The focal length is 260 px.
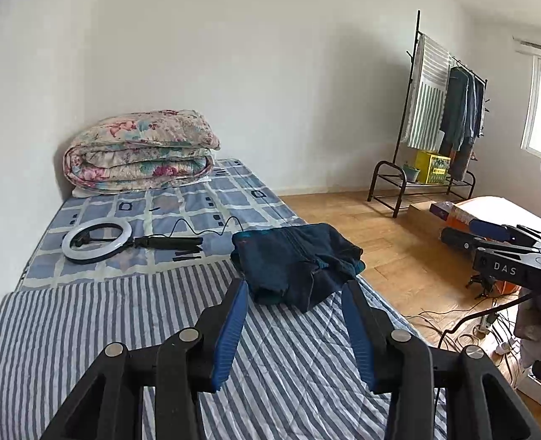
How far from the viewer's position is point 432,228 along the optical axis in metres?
1.740

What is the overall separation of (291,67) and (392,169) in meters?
1.261

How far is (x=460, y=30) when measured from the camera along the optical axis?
1764 millimetres

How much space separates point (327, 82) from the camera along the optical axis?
1.756 meters

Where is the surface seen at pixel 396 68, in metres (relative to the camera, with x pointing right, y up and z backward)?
(1.118, 1.397, -1.845)

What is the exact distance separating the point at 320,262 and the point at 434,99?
2.131 metres

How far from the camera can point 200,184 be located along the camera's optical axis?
1216mm

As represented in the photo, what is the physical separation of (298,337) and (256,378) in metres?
0.131

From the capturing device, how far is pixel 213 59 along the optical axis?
1359 mm

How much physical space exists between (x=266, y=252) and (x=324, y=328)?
226 mm

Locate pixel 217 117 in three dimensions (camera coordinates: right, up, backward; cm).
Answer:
(-35.5, 66.5, -157.0)

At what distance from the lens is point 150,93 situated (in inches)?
50.65

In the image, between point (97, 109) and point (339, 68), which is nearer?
point (97, 109)

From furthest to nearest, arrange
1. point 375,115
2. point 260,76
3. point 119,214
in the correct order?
point 375,115 > point 260,76 > point 119,214

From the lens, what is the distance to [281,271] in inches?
22.15

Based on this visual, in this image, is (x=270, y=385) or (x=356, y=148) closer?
(x=270, y=385)

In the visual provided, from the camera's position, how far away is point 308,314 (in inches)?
21.62

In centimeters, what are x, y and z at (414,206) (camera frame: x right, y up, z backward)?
(121.4, 12.1, -193.4)

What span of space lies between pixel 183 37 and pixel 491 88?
3.397 metres

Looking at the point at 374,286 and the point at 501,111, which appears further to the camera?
the point at 501,111

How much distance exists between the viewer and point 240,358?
44.0 cm

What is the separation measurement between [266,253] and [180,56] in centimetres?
135.7

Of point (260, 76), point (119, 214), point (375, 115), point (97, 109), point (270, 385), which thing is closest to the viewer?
point (270, 385)
